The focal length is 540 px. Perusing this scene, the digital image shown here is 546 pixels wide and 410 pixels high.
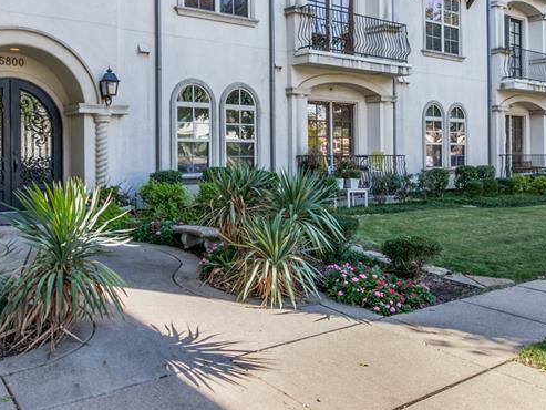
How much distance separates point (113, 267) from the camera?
21.6ft

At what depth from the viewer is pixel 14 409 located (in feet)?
10.9

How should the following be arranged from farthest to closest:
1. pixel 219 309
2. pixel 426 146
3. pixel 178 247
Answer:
pixel 426 146 > pixel 178 247 > pixel 219 309

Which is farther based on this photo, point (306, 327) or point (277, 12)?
point (277, 12)

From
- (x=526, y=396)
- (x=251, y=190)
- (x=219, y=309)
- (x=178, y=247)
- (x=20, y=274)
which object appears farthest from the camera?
(x=178, y=247)

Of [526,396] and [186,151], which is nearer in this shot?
[526,396]

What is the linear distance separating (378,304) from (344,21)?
1095 cm

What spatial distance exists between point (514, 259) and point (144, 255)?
5047 mm

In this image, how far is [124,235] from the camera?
748cm

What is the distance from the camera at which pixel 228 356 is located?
4223 millimetres

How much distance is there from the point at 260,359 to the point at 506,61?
17497 mm

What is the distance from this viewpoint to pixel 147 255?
7299mm

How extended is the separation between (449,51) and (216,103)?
8.83 metres

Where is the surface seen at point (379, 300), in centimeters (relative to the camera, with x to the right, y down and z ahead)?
(103, 91, 547)

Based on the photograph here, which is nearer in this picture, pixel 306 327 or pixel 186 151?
pixel 306 327

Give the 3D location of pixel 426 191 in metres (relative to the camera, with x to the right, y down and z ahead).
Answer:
(4.33, -0.44, 15.52)

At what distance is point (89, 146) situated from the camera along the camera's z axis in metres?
10.1

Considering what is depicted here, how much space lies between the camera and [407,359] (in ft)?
13.9

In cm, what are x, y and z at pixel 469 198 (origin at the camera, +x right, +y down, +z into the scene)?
(548, -23, 1548)

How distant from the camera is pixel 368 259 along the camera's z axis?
6.64 meters

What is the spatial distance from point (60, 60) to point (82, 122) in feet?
4.01

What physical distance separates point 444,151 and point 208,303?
13.3 m

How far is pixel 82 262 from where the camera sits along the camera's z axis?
454cm
